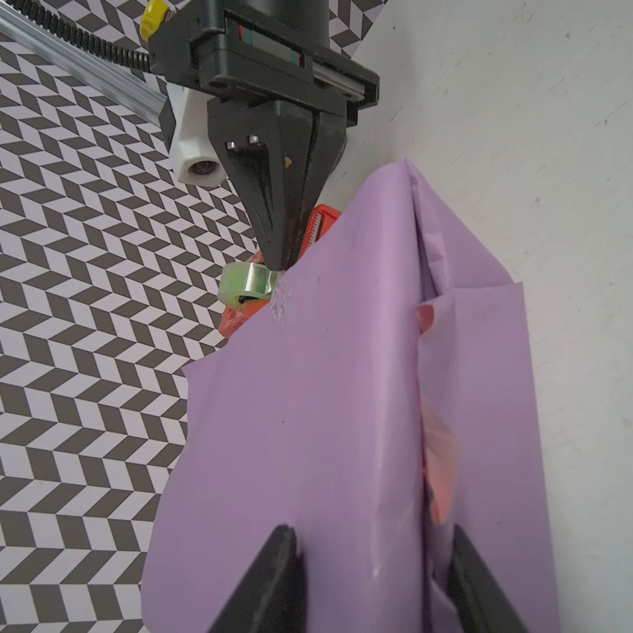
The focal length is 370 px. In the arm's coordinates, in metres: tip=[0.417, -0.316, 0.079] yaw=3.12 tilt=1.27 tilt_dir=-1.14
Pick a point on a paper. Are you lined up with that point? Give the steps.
Paper: at (308, 429)
Going straight down, the gripper lands at: (345, 532)
Gap right in the image ≈ -0.012 m
Gap up in the image ≈ 0.027 m
Image right, in the arm's axes = (cos(yaw), sin(yaw)) = (cos(3.12), sin(3.12)) = (-1.000, 0.022)
Image up, in the arm's axes = (-sin(yaw), cos(yaw)) = (-0.022, -1.000)
Move = gap right × image right + gap up × image up = -0.012 × (-1.000, 0.022) + 0.027 × (-0.022, -1.000) = (0.011, -0.027) m
Target = tip + move = (0.417, -0.316) + (0.011, -0.027) = (0.428, -0.343) m
Distance to move = √(0.011² + (-0.027)²) = 0.029 m
Lined up (within 0.02 m)? 0.029 ≥ 0.02, so no
